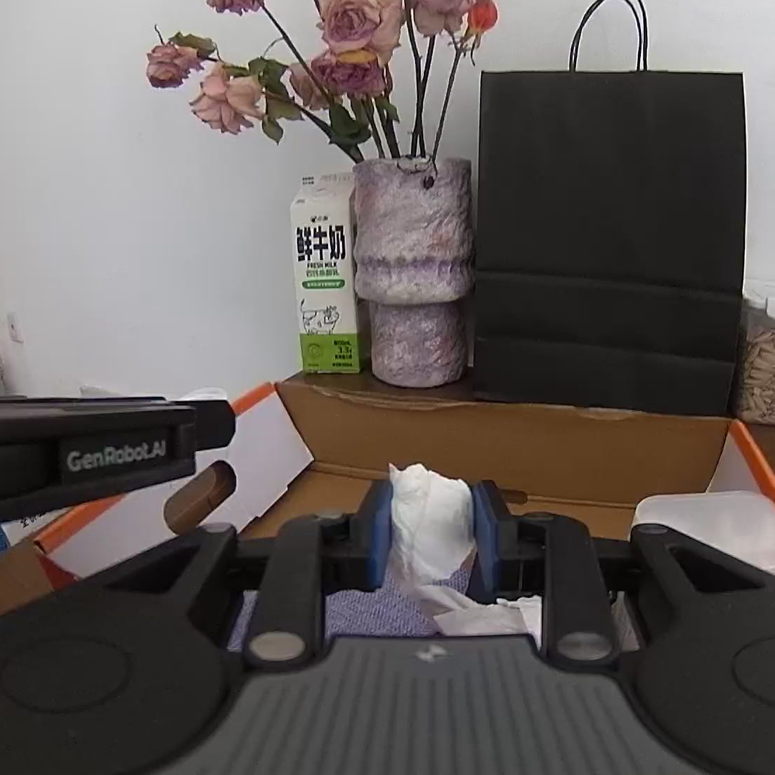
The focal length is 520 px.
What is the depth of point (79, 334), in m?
0.987
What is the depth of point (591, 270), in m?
0.455
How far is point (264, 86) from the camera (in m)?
0.447
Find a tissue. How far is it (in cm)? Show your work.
Location: (433, 532)
Edge pixels: (431, 470), (432, 581)
Apparent span = sqrt((432 - 431)^2 + (581 - 470)^2) = 111 px
Physical span ≈ 2.9 cm
Depth = focal length * physical span / apparent span = 520 * 2.9 / 111 = 13.6 cm
